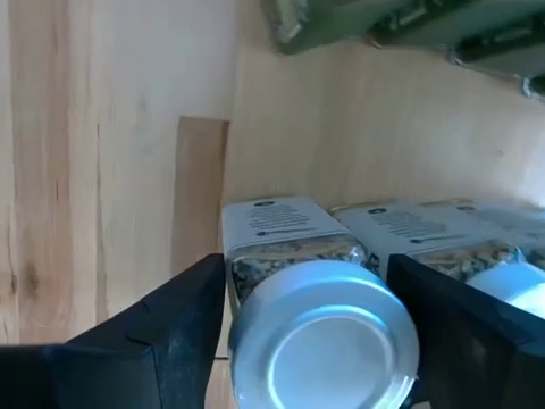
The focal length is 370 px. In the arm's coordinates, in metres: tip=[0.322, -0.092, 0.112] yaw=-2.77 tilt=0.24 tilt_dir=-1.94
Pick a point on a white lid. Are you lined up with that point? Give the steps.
White lid: at (245, 324)
Where the gripper would land: (309, 267)
Offset right in the image ≈ -0.021 m
Offset up in the image ≈ -0.002 m
Image right, in the arm's axes = (cos(yaw), sin(yaw)) = (cos(-2.77), sin(-2.77)) = (-0.932, -0.363)
Image up, in the arm's axes = (-sin(yaw), cos(yaw)) = (0.363, -0.932)
Move = offset right · image right + offset up · image up = -0.021 · (-0.932, -0.363) + (-0.002) · (0.363, -0.932) = (0.019, 0.009) m
Goal = tip + move = (0.322, -0.092) + (0.019, 0.009) = (0.341, -0.083) m
Length of the move = √(0.019² + 0.009²) = 0.021 m
Lined up (within 0.02 m)? 0.021 ≥ 0.02, so no
